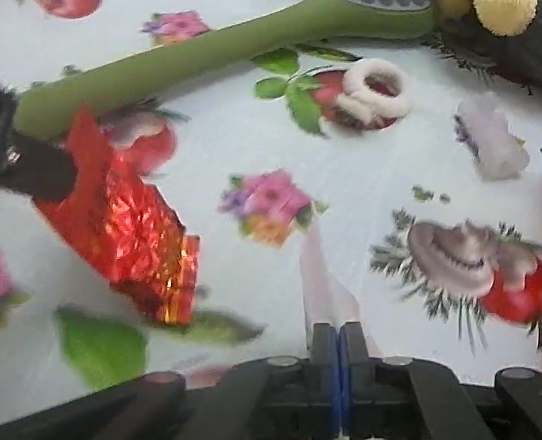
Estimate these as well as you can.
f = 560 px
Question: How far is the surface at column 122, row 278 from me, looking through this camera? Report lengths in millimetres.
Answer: approx. 212 mm

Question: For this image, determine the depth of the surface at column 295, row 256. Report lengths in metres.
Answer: approx. 0.30 m

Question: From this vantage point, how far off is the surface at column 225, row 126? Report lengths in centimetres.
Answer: approx. 36 cm

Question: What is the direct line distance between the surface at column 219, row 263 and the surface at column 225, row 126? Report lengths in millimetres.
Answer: approx. 107 mm

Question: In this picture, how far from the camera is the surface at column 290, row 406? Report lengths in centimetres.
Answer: approx. 10 cm

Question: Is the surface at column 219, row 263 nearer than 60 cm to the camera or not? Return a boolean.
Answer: true

